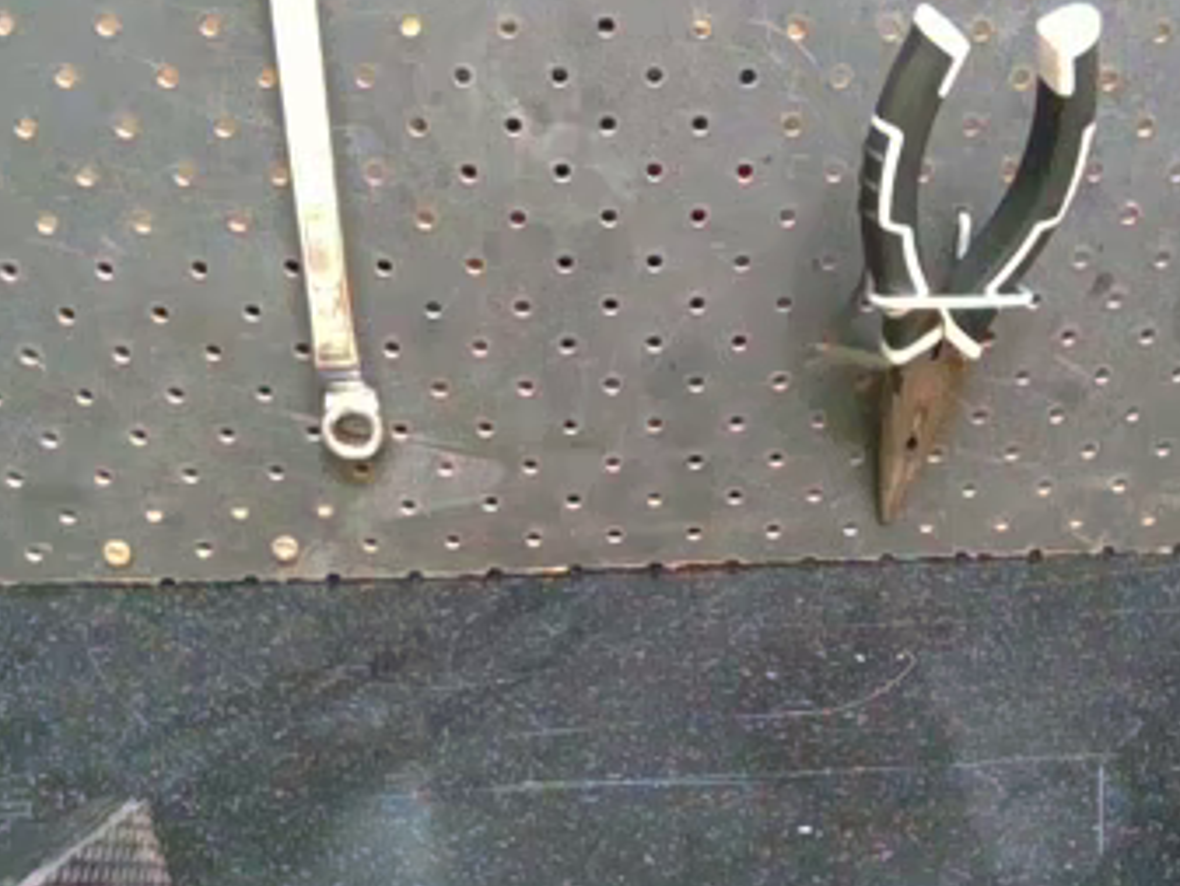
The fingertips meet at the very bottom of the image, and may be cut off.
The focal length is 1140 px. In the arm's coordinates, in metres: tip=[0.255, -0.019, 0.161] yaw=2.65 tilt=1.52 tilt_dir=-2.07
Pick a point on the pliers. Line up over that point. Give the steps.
Pliers: at (898, 190)
Spot straight below the gripper: below the image
Error right in the image ≈ 0.040 m
Error up in the image ≈ 0.218 m
Image right, in the arm's axes = (cos(yaw), sin(yaw)) = (cos(2.65), sin(2.65)) = (-0.882, 0.472)
Image up, in the arm's axes = (-sin(yaw), cos(yaw)) = (-0.472, -0.882)
Move = error right · image right + error up · image up = 0.040 · (-0.882, 0.472) + 0.218 · (-0.472, -0.882) = (-0.138, -0.173) m
New position = tip + move = (0.255, -0.019) + (-0.138, -0.173) = (0.117, -0.192) m
Length of the move = √((-0.138)² + (-0.173)²) = 0.221 m
Lined up already (within 0.02 m)? 0.221 ≥ 0.02, so no
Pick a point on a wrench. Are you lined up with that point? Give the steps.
Wrench: at (309, 131)
Spot straight below the gripper: below the image
Error right in the image ≈ -0.117 m
Error up in the image ≈ 0.236 m
Image right, in the arm's axes = (cos(yaw), sin(yaw)) = (cos(2.65), sin(2.65)) = (-0.882, 0.472)
Image up, in the arm's axes = (-sin(yaw), cos(yaw)) = (-0.472, -0.882)
Move = error right · image right + error up · image up = -0.117 · (-0.882, 0.472) + 0.236 · (-0.472, -0.882) = (-0.008, -0.263) m
New position = tip + move = (0.255, -0.019) + (-0.008, -0.263) = (0.247, -0.282) m
Length of the move = √((-0.008)² + (-0.263)²) = 0.263 m
Lined up (within 0.02 m)? 0.263 ≥ 0.02, so no
